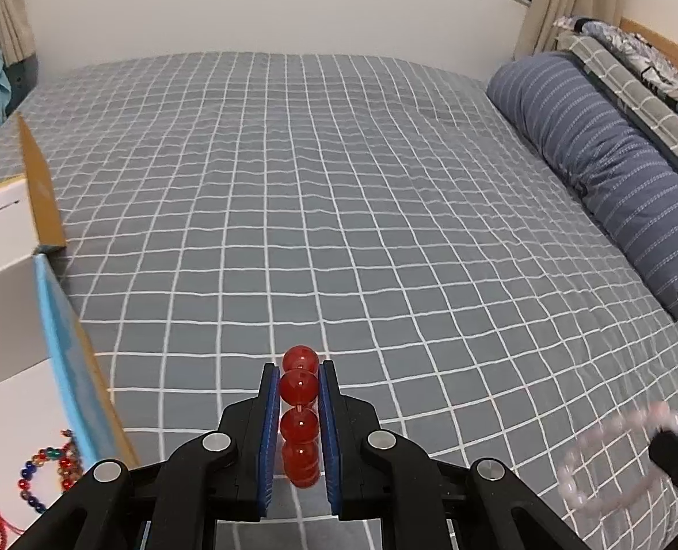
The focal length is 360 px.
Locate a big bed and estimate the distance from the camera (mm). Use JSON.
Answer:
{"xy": [299, 190], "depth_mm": 506}

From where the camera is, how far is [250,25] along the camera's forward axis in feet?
2.750

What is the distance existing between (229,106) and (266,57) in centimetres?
31.0

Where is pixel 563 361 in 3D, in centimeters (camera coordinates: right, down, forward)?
(27.0, 9.7, 35.0)

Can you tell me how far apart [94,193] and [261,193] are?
269mm

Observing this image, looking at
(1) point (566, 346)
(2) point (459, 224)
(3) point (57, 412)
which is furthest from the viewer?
(2) point (459, 224)

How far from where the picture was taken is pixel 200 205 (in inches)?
17.64

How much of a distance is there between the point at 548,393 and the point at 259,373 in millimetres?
298

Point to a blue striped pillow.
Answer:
(633,172)

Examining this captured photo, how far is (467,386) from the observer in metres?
0.310

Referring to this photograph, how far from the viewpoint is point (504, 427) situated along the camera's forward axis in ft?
0.933

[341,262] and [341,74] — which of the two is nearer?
[341,262]

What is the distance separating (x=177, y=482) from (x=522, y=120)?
107.5 cm

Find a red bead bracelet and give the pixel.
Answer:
(299, 419)

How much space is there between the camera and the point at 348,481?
65 mm

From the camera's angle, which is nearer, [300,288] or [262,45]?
[300,288]

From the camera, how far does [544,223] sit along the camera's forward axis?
0.580 meters

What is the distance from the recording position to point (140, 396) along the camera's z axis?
248 millimetres

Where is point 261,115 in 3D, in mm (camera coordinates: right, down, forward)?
(-158, -345, 692)

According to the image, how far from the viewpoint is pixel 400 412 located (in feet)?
0.925
